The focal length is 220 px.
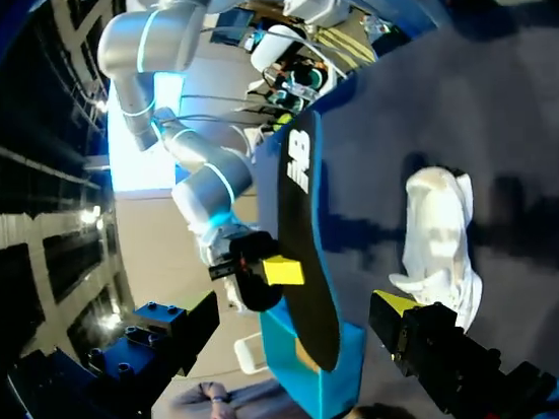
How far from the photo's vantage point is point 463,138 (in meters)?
0.235

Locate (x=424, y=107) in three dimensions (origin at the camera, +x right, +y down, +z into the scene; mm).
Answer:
(259, -190, 292)

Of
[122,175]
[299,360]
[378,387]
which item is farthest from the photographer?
[122,175]

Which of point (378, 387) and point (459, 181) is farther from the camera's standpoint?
point (378, 387)

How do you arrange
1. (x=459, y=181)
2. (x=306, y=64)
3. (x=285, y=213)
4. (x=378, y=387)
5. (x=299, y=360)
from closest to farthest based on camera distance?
(x=285, y=213)
(x=459, y=181)
(x=378, y=387)
(x=299, y=360)
(x=306, y=64)

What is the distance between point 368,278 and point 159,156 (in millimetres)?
1810

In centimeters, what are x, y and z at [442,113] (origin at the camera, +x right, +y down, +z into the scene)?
(27.5, -16.9, 26.1)

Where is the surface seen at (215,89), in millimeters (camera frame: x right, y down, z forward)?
(-697, -1262, 1954)

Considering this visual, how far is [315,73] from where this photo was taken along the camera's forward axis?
3.383ft

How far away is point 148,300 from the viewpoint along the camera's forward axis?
6.620 ft

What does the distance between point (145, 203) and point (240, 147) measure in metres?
1.171

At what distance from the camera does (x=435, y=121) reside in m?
0.277

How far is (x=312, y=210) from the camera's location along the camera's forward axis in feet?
0.526

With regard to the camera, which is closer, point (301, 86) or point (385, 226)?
point (385, 226)

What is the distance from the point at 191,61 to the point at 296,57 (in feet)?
3.471

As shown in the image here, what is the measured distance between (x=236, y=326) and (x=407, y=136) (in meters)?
2.673

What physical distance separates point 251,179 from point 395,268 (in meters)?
0.344

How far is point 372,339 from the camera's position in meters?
0.411

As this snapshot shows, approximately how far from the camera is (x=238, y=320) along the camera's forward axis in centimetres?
242.5

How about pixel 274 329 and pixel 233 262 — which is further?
pixel 274 329

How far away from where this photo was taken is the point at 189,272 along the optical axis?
87.41 inches

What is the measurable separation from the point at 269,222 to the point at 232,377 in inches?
82.76

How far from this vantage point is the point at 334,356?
0.158 m
